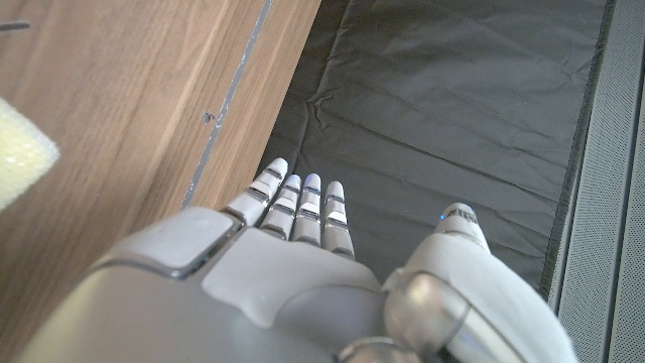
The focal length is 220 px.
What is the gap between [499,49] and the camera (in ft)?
2.09

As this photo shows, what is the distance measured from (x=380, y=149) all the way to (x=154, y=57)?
49.7cm

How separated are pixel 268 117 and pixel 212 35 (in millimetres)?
268

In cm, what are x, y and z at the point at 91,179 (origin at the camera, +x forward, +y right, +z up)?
(14.5, -15.3, 0.6)

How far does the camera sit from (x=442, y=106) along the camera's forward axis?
24.11 inches

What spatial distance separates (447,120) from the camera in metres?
0.61

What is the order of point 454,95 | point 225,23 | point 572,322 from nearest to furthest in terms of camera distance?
point 225,23 < point 454,95 < point 572,322

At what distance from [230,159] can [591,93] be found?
1.00 m

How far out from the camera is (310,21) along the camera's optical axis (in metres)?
0.54

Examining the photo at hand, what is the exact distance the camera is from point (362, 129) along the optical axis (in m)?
0.58

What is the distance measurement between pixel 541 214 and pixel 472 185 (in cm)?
22.1

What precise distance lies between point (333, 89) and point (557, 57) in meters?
0.67

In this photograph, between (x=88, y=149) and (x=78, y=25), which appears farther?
(x=88, y=149)

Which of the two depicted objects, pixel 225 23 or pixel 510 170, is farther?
pixel 510 170

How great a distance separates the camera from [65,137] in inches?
4.82

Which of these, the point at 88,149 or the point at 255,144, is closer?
the point at 88,149

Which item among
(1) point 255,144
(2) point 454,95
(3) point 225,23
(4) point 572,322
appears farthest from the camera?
(4) point 572,322

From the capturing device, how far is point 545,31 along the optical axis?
0.65m

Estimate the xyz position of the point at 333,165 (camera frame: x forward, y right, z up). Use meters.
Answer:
(0.563, 0.017, 0.055)

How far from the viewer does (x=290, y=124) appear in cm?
55.7

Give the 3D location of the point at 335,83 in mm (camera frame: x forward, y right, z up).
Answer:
(579, 22, 254)

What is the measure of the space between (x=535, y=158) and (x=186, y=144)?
83.8cm

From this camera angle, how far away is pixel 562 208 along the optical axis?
632 mm
